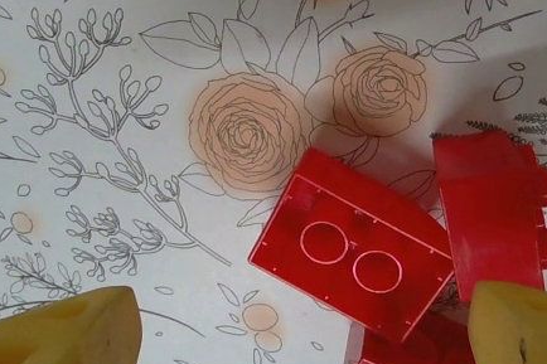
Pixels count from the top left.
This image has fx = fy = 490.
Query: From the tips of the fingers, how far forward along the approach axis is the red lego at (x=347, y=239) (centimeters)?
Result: About 3.4 cm.
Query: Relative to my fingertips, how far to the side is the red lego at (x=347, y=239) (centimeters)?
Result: Close to 1.2 cm to the right.
